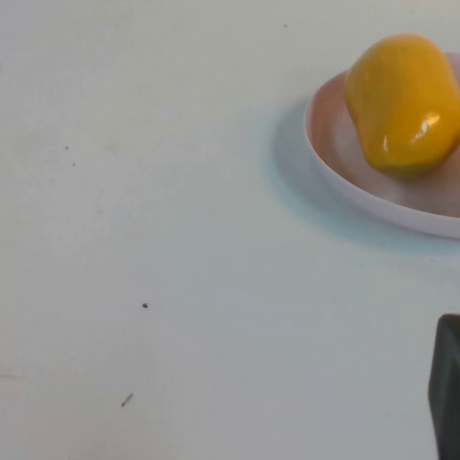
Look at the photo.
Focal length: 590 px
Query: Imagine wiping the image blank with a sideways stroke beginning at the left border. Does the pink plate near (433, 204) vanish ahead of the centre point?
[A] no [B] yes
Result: [A] no
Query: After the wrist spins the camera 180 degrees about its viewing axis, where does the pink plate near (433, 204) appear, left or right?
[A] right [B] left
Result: [B] left
